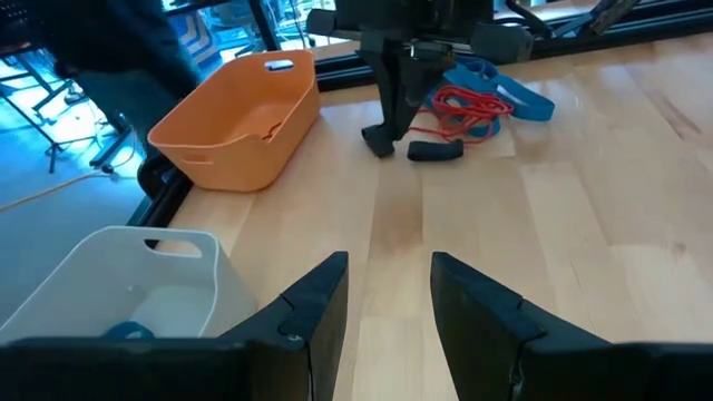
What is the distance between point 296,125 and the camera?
1.408 ft

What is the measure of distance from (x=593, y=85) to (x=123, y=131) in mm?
3041

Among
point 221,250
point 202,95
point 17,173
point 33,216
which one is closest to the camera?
point 221,250

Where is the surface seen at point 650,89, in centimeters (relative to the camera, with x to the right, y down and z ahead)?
(30.3, -11.9, 37.2)

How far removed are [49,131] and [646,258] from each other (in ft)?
12.960

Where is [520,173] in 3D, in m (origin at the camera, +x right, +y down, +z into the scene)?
(0.150, -0.029, 0.334)

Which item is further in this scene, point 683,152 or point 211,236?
point 683,152

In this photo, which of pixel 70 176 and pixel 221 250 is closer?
pixel 221 250

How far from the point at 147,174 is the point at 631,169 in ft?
1.690

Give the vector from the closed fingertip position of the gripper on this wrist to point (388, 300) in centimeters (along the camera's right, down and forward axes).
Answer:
(1.2, 5.5, 16.8)

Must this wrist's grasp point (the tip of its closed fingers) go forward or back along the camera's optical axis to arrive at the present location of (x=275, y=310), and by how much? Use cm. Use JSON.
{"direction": "back", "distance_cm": 4.2}

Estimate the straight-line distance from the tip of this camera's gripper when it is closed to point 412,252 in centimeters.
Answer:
19.7

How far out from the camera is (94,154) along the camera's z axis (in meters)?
2.530

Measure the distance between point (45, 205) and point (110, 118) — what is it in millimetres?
753

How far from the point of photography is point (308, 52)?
462mm

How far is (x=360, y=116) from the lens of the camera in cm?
46.4

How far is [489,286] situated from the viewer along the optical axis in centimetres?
8.1

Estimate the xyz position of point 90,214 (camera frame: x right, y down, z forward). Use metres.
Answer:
(-1.526, 0.059, 2.025)

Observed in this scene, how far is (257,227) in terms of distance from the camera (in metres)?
0.367

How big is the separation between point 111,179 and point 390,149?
8.016ft

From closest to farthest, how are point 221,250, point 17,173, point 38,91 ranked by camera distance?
point 221,250, point 17,173, point 38,91

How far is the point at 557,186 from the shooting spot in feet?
1.030

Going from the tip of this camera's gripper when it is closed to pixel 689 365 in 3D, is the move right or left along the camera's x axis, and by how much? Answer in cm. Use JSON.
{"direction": "right", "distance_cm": 2.2}

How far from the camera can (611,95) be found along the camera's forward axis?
0.379 metres

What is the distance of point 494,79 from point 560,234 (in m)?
0.218

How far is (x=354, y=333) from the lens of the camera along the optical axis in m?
0.265
